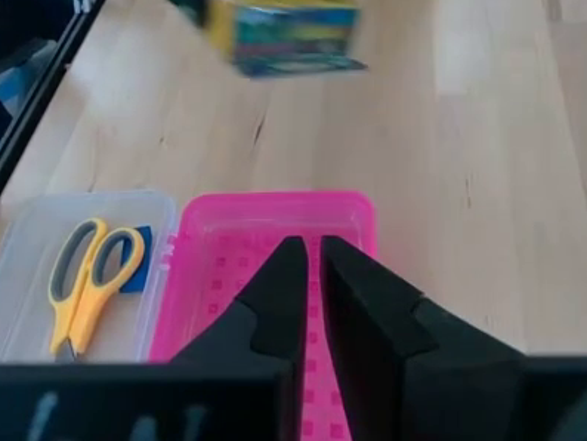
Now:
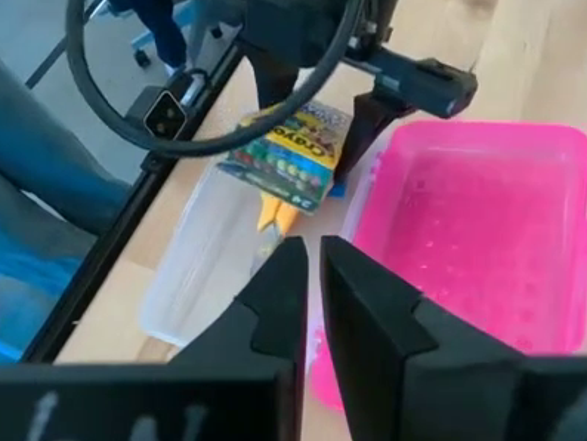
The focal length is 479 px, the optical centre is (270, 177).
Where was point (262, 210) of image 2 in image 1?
[56, 322]
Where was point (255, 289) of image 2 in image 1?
on the gripper
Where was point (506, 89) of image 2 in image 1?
[295, 145]
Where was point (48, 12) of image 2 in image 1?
out of view
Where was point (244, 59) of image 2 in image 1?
[28, 148]
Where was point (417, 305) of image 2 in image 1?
on the gripper
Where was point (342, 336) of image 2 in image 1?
on the gripper
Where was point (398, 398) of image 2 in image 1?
on the gripper
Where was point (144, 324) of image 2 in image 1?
out of view
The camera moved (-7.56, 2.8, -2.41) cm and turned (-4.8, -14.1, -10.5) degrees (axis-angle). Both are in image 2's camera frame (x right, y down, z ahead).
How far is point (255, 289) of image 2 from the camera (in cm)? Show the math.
Same point in image 1: it moves with the camera, so can't triangulate
Estimated depth: about 7.7 cm
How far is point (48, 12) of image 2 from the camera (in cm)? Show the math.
Same point in image 1: out of view, so can't triangulate
Estimated depth: about 235.9 cm
